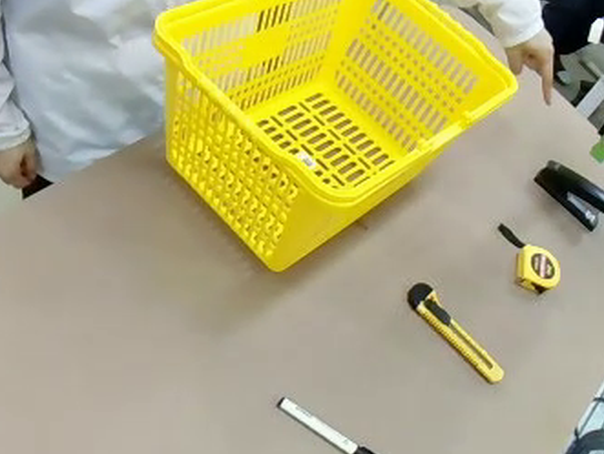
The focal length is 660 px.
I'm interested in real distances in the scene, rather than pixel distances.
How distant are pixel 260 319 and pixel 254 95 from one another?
29.0cm

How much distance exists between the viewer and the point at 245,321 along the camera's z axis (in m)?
0.661

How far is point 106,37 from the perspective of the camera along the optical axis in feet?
2.362

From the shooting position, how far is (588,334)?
2.682 feet

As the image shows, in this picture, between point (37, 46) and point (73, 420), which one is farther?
point (37, 46)

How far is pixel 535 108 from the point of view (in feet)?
3.545

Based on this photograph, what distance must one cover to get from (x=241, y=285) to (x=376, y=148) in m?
0.291

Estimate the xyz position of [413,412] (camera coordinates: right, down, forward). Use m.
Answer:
(0.118, 0.191, 0.663)

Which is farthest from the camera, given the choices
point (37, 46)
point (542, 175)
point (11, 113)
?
point (542, 175)

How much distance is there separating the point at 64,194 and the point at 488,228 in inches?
20.99

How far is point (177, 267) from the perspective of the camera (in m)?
0.670

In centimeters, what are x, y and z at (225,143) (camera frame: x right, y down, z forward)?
(-7.0, -7.9, 61.0)

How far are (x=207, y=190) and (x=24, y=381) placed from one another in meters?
0.272

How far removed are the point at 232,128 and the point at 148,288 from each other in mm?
185

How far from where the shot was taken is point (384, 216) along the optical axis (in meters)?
0.807

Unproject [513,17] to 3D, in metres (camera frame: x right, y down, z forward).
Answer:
(0.282, -0.285, 0.829)

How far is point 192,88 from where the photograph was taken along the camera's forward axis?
59.8 centimetres

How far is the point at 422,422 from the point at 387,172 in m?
0.270

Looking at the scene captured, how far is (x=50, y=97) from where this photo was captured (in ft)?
2.567

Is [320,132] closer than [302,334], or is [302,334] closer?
[302,334]

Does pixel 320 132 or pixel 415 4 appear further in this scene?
pixel 320 132

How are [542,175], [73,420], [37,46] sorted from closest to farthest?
[73,420]
[37,46]
[542,175]

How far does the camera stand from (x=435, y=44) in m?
0.778
